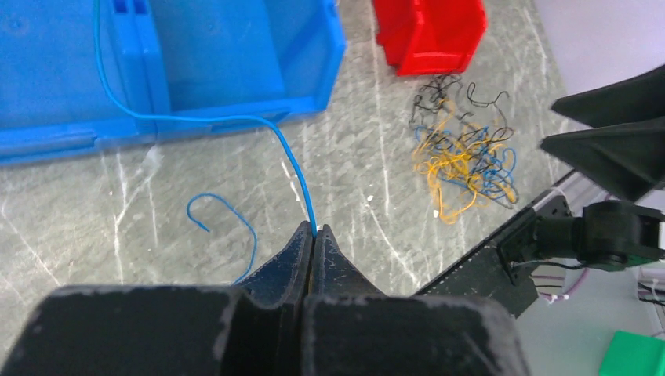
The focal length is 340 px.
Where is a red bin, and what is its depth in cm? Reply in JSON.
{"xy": [414, 27], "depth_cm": 37.6}
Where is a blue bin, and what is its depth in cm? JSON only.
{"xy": [208, 58], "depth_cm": 33.5}
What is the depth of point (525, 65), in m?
0.593
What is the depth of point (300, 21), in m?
0.310
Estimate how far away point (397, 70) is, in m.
0.416
